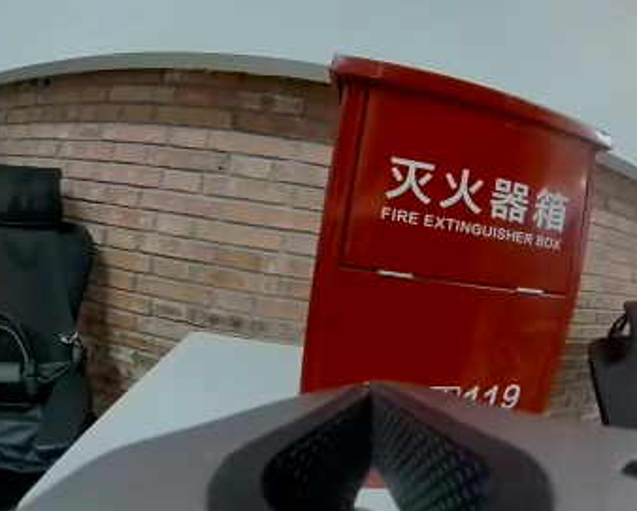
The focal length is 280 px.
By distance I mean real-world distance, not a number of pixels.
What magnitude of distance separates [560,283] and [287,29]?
2.272 feet

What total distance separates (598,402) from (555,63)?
91.2cm

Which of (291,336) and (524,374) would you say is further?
(291,336)

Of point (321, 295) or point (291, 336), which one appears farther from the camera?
point (291, 336)

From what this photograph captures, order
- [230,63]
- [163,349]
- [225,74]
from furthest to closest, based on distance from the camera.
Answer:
[163,349], [225,74], [230,63]

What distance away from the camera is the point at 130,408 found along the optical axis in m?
0.437

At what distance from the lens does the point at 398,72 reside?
252 mm

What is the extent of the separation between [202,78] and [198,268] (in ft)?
1.688

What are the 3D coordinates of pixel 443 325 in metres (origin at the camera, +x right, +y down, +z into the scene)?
(0.136, 0.079, 0.290)

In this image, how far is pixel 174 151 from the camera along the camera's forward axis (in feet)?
2.368

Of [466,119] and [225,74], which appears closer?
[466,119]

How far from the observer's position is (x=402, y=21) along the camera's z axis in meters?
0.505

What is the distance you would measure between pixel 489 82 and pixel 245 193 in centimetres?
65.8

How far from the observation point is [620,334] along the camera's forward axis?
615 millimetres

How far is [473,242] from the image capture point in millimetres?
275

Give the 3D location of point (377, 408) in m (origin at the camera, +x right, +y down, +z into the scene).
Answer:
(0.021, 0.058, 0.099)

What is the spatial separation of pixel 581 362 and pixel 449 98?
3.686 feet

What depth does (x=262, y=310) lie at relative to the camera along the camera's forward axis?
0.766 meters

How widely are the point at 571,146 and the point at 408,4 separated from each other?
1.716 ft

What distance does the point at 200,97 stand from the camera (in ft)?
2.289

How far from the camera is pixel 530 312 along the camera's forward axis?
0.279m

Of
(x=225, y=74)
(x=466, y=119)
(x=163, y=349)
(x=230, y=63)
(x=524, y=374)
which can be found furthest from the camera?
(x=163, y=349)

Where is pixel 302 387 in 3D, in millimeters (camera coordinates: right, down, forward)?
(-21, 149, 312)
